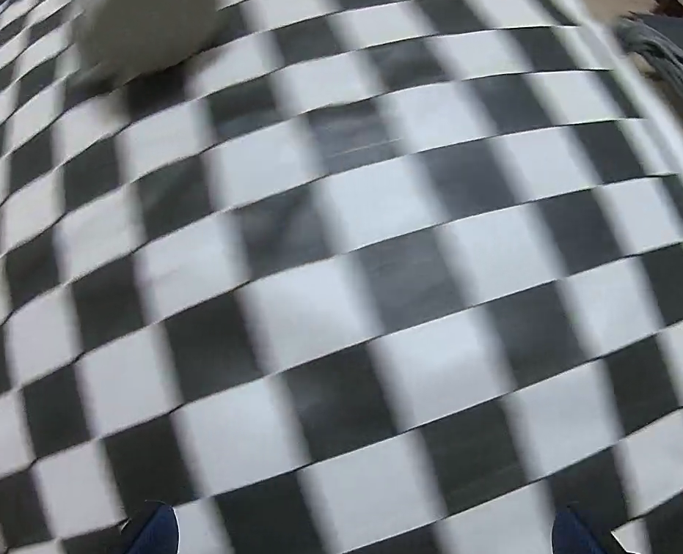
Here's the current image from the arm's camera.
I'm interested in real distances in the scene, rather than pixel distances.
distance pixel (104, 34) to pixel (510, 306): 0.240 metres
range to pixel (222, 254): 0.197 metres
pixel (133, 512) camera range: 0.163 metres
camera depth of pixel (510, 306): 0.185 metres
